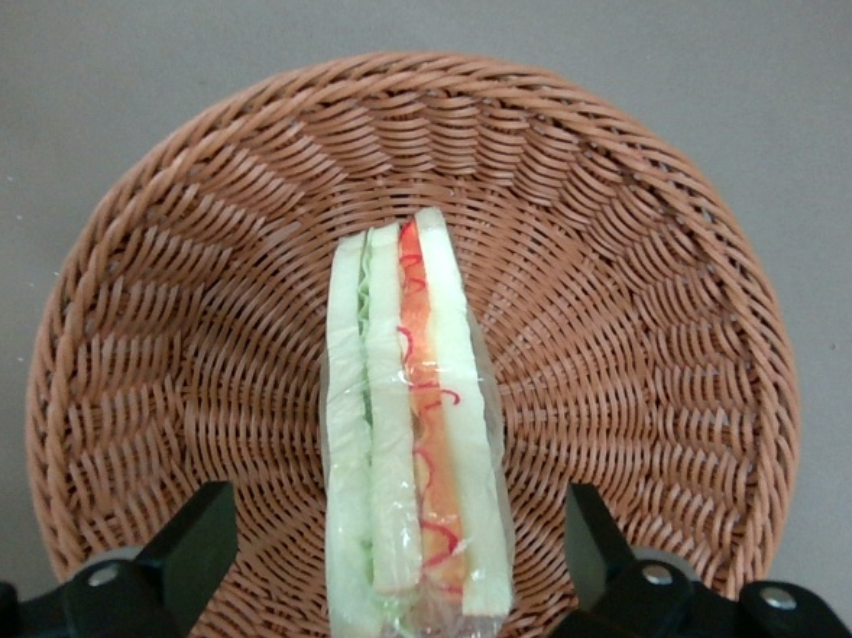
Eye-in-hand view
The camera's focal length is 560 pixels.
Question: Relative to the gripper, where exactly is the wicker basket at (x=637, y=300): left/right, above/below, ahead/behind?
Answer: Estimate: 3.9 inches to the right, 1.7 inches up and 3.7 inches forward.

Question: Please say distance from gripper finger tip until the wrapped sandwich at (x=412, y=443).
Answer: Estimated at 0.6 inches.

